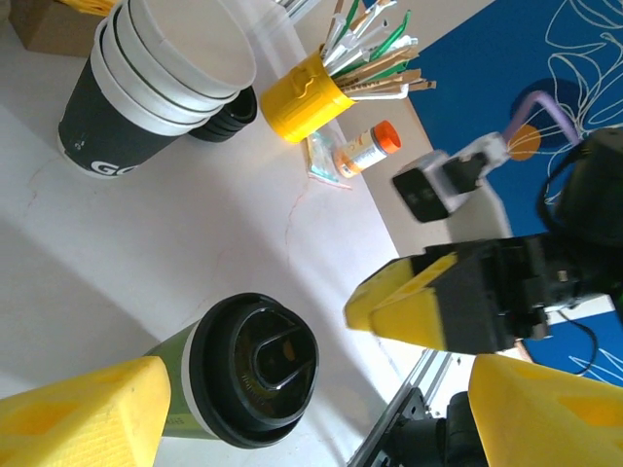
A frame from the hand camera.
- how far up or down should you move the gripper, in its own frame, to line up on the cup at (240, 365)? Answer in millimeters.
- down 83 millimeters
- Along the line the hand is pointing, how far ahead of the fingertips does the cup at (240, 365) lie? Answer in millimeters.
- 87 millimeters
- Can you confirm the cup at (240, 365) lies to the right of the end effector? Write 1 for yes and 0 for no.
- 0
